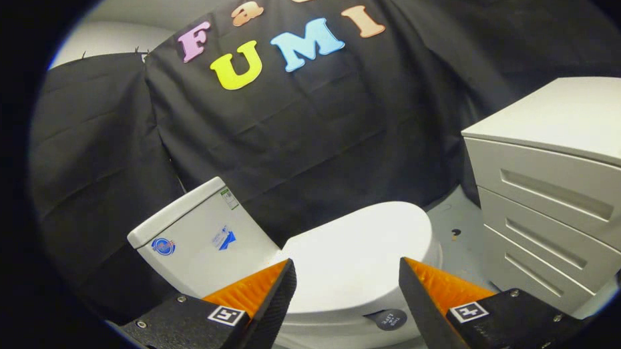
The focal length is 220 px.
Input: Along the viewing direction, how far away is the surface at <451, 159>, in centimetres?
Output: 105.5 centimetres
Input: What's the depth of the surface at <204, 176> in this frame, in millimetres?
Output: 1189 millimetres
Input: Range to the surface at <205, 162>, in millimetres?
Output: 1198 millimetres
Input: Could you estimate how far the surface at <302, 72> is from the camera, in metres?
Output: 1.061 metres
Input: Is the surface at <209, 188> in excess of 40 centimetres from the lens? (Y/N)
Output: Y
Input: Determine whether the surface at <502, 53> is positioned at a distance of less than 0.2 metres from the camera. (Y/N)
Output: N
